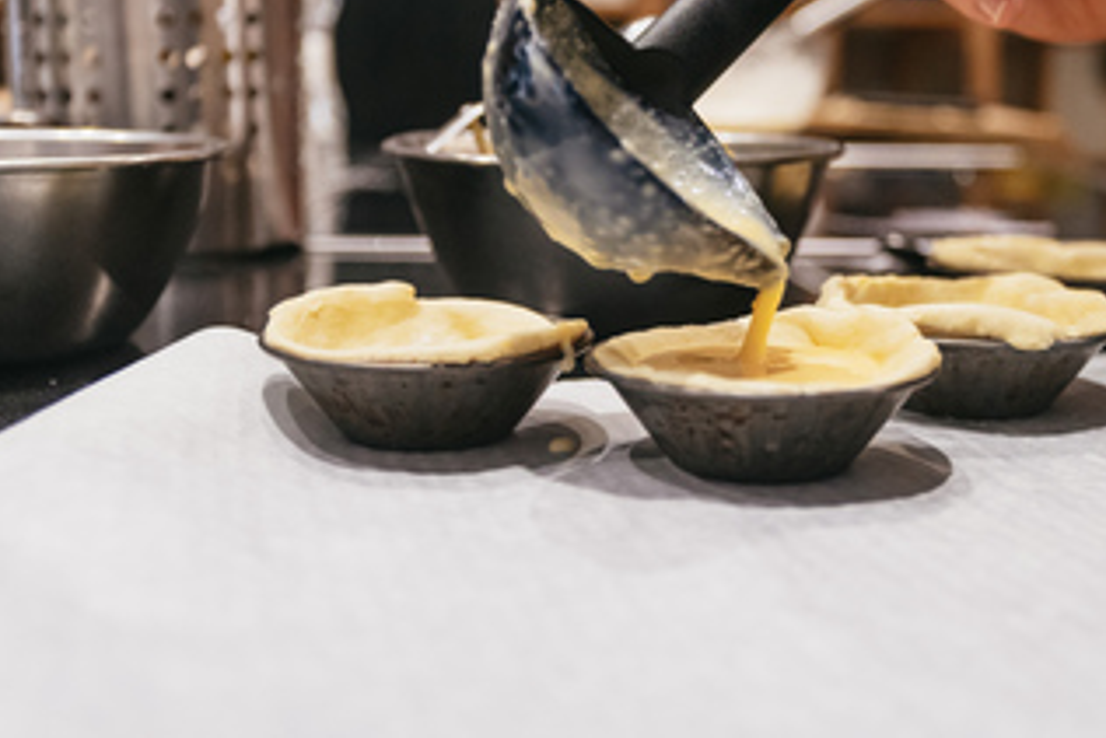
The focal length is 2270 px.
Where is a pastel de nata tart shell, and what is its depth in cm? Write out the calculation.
Location: (775, 400)
Edges: (624, 400), (936, 372)
Apparent span = √((936 − 624)² + (400 − 372)²) = 313 px
Actual span ≈ 7.9 cm
Depth = focal length × actual span / apparent span = 2270 × 7.9 / 313 = 57.3 cm
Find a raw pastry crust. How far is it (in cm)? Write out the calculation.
Location: (411, 327)
Edges: (267, 323), (586, 334)
Apparent span = √((586 − 267)² + (334 − 323)²) = 319 px
Actual span ≈ 8.8 cm
Depth = focal length × actual span / apparent span = 2270 × 8.8 / 319 = 62.6 cm
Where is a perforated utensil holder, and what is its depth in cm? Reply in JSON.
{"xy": [169, 40], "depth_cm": 82.7}
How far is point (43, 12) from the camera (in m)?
0.829
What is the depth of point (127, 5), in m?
0.824
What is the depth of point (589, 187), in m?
0.572
